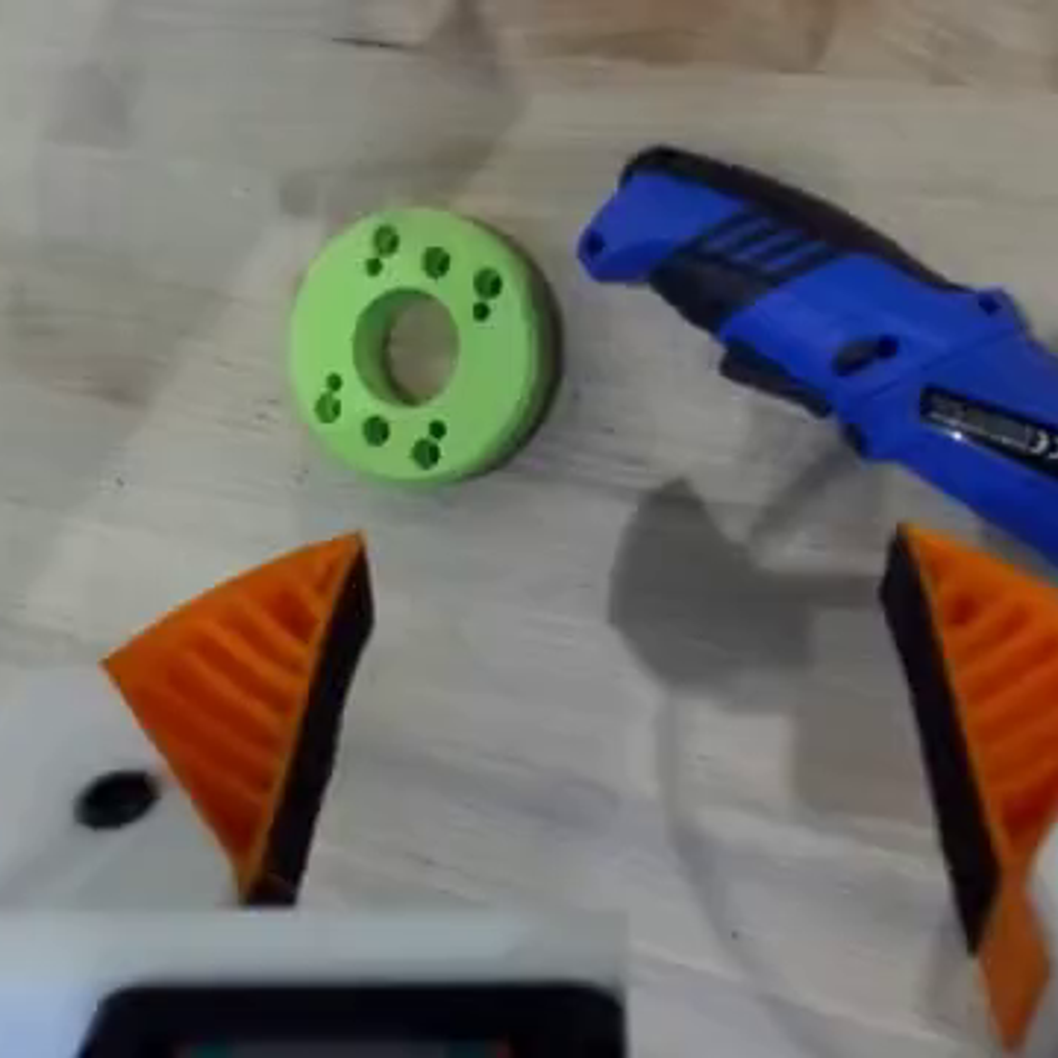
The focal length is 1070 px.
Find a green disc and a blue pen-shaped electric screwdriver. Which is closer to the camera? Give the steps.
Green disc: at (409, 251), depth: about 34.2 cm
Blue pen-shaped electric screwdriver: at (906, 354), depth: about 27.8 cm
Comparison: 27.8 < 34.2
Closer: blue pen-shaped electric screwdriver
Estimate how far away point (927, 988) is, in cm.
33.1
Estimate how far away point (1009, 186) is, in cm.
30.9
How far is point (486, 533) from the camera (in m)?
0.363
